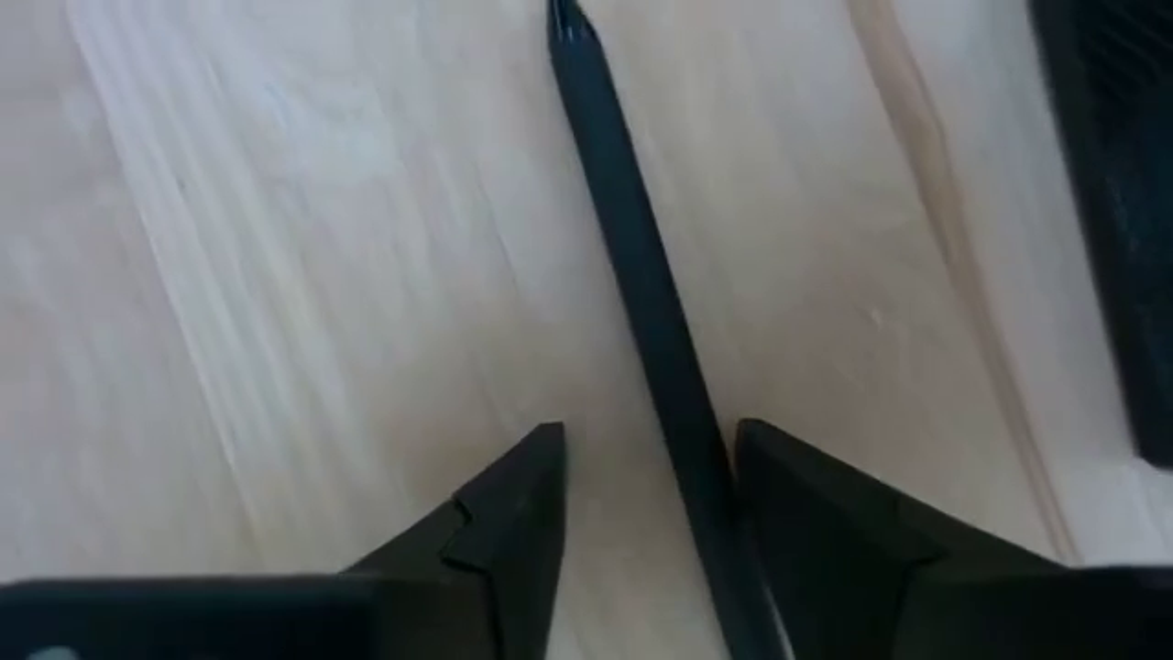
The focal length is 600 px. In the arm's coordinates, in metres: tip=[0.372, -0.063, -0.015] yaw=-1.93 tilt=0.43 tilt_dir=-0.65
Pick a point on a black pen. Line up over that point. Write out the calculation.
Black pen: pixel (640, 310)
Going straight down, the gripper lands at: (646, 439)
Error right in the image ≈ -0.004 m
Error up in the image ≈ 0.022 m
Image right, in the arm's axes = (cos(yaw), sin(yaw)) = (cos(-1.93), sin(-1.93)) = (-0.352, -0.936)
Image up, in the arm's axes = (-sin(yaw), cos(yaw)) = (0.936, -0.352)
Move = error right · image right + error up · image up = -0.004 · (-0.352, -0.936) + 0.022 · (0.936, -0.352) = (0.022, -0.004) m
New position = tip + move = (0.372, -0.063) + (0.022, -0.004) = (0.394, -0.067) m
Length of the move = √(0.022² + (-0.004)²) = 0.022 m
Lined up already (within 0.02 m)? 0.022 ≥ 0.02, so no
